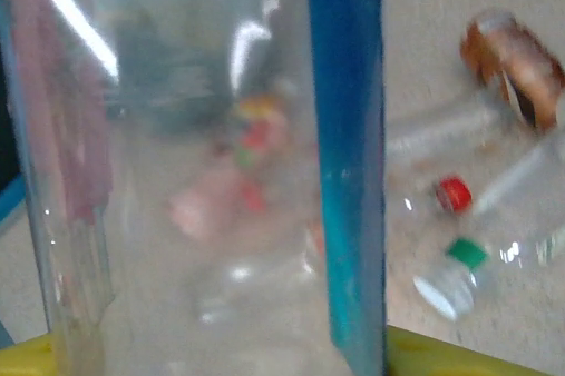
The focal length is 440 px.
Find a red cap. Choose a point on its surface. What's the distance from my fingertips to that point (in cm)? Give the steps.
Where the fingertips would meet: at (229, 347), depth ~ 9.3 cm
Red cap: at (453, 195), depth ~ 34.4 cm
Ahead = object depth - fingertip depth = 34.4 - 9.3 = 25.1 cm
Right of the fingertips ~ 18.1 cm
Down from the fingertips ~ -2.7 cm
Straight-line distance = sqrt(ahead**2 + right**2 + down**2) = sqrt(25.1**2 + 18.1**2 + (-2.7)**2) = 31.1 cm
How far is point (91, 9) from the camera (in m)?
0.055
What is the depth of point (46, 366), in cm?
7.1
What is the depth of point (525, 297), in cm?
31.7
